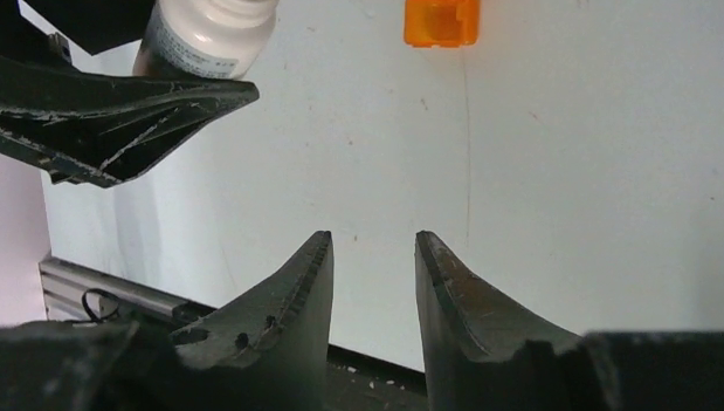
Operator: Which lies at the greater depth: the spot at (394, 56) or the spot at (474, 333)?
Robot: The spot at (394, 56) is further.
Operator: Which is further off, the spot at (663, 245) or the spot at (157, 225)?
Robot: The more distant is the spot at (157, 225).
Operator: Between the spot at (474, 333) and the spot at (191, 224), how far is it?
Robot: 47 cm
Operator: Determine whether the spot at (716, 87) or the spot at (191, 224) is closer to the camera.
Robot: The spot at (716, 87), I think.
